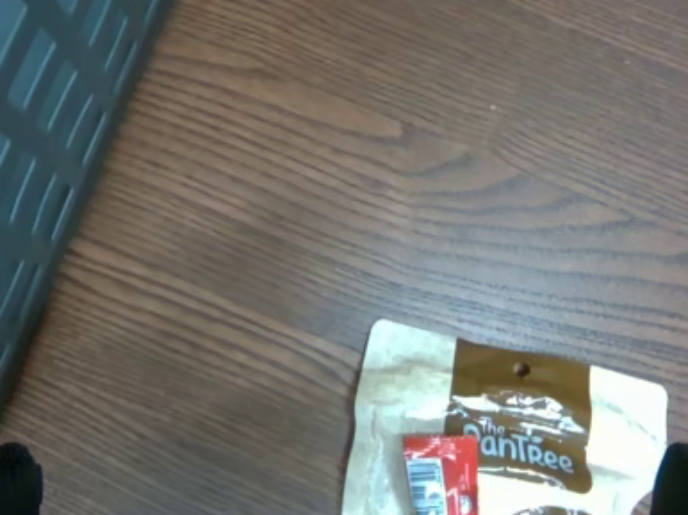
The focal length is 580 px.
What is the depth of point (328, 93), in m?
0.311
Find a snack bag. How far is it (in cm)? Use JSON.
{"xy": [567, 421], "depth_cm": 27.7}
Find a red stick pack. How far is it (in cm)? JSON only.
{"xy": [439, 457], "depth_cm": 26.0}
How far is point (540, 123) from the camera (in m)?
0.314
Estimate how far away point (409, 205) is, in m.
0.305
